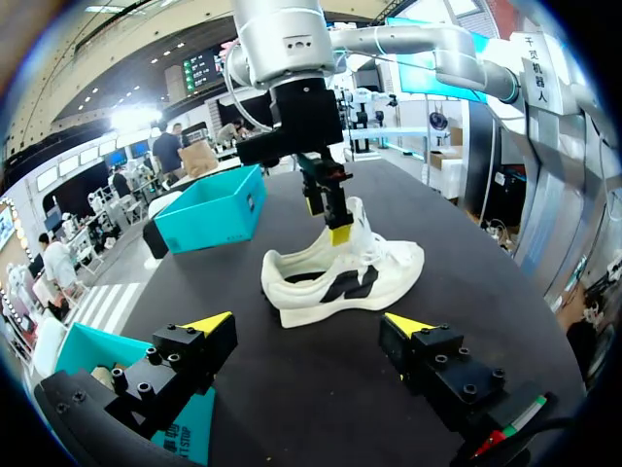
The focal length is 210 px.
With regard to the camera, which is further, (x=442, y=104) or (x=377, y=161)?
(x=442, y=104)

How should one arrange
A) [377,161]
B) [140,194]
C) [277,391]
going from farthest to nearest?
1. [140,194]
2. [377,161]
3. [277,391]

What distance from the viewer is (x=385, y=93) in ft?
7.636

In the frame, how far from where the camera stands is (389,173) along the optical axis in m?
0.845

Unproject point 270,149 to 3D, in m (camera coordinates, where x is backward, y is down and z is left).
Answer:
(-0.188, -0.088, 0.038)

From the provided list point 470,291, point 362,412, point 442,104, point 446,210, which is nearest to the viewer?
point 362,412

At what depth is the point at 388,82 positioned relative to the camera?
3.837 metres

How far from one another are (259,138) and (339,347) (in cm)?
29.1

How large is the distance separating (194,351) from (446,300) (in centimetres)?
37.3

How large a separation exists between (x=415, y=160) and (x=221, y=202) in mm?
4171

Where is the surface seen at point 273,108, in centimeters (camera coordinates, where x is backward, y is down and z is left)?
(-18.7, -13.9, 3.8)

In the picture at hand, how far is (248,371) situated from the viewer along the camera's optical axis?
25.5 centimetres

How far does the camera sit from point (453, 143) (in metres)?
2.178

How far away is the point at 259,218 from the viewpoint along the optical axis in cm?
67.5

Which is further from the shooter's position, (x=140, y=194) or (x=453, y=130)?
(x=140, y=194)

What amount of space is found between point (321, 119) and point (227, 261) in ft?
1.403

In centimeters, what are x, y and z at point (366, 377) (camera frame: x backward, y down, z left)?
(-22.4, 18.7, -7.8)

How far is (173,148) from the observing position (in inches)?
98.42

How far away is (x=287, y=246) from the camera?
0.512 m

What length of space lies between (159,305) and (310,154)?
482mm

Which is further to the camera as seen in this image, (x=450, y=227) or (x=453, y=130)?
(x=453, y=130)

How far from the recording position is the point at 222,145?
362.6 cm

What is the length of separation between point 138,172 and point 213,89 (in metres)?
3.616
